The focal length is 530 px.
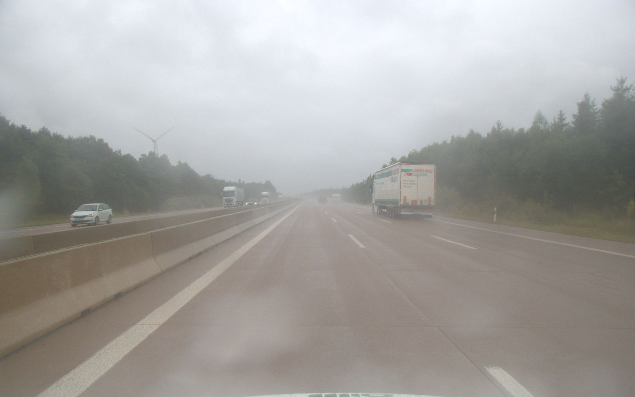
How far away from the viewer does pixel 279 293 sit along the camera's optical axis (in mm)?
8361

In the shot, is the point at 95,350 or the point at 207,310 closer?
the point at 95,350

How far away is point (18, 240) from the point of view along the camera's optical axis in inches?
377

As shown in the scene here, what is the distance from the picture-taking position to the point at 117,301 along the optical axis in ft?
25.6

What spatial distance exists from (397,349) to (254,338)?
5.10ft

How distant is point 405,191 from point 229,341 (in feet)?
106

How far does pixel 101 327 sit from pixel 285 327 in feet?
7.09

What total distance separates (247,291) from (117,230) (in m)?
7.30

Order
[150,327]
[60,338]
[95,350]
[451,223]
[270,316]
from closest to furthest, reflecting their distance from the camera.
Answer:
[95,350] < [60,338] < [150,327] < [270,316] < [451,223]

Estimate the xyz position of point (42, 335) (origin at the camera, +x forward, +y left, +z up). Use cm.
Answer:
(555, 292, -139)

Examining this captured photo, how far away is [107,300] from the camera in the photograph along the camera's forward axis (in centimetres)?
733

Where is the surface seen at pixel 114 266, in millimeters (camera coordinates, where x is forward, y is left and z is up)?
(8186, 3194, -1039)

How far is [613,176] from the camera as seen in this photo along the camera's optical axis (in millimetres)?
44652

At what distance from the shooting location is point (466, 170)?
36969 millimetres

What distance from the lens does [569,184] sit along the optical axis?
49091mm

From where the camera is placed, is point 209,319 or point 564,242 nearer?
point 209,319

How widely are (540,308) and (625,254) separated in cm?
964

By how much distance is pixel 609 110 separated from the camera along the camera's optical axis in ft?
171

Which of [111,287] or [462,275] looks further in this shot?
[462,275]

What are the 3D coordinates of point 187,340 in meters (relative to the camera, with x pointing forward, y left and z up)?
(5.72, 1.45, -1.48)

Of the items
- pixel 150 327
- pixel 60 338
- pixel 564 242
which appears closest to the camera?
pixel 60 338

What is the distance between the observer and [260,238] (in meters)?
19.4

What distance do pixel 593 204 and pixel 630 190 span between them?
5.17 m
